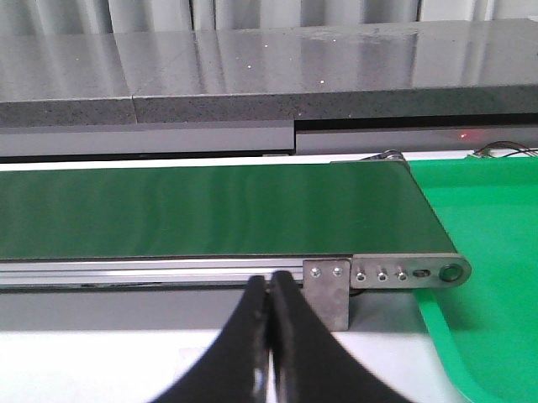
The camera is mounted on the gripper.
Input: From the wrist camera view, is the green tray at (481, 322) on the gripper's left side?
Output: Nope
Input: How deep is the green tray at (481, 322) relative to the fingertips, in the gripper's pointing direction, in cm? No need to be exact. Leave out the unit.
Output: 17
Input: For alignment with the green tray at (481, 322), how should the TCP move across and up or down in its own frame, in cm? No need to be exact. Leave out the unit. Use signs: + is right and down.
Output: 16, 13
